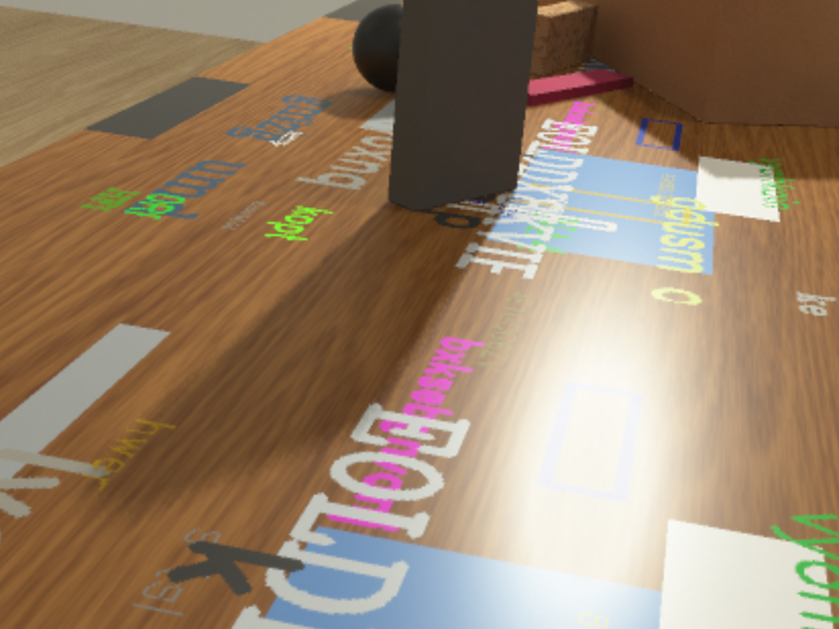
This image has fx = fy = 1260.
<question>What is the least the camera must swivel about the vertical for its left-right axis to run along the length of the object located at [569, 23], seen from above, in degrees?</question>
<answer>60°</answer>
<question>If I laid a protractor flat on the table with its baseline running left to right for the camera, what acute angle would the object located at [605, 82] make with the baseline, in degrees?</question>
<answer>48°</answer>
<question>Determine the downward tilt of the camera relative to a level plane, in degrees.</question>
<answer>23°</answer>
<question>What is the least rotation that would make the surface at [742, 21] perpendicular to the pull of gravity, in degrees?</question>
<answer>90°</answer>
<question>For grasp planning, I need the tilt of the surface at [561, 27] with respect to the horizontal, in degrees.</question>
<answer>90°</answer>
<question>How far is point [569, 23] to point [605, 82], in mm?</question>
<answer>57 millimeters</answer>
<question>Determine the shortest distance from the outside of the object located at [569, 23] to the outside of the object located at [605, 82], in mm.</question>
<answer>19 millimeters</answer>
